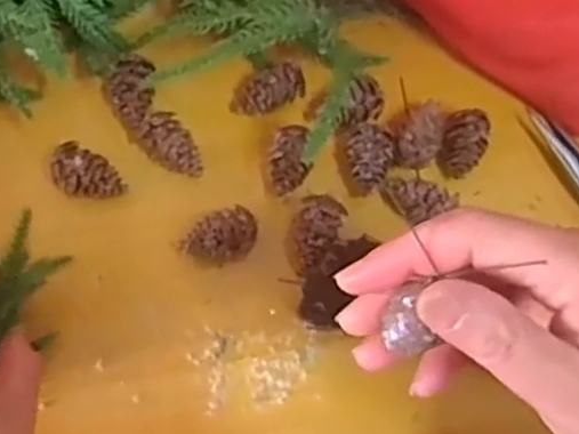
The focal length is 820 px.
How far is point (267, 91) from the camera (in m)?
0.395
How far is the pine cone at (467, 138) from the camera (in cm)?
41.4
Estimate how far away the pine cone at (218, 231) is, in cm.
38.4
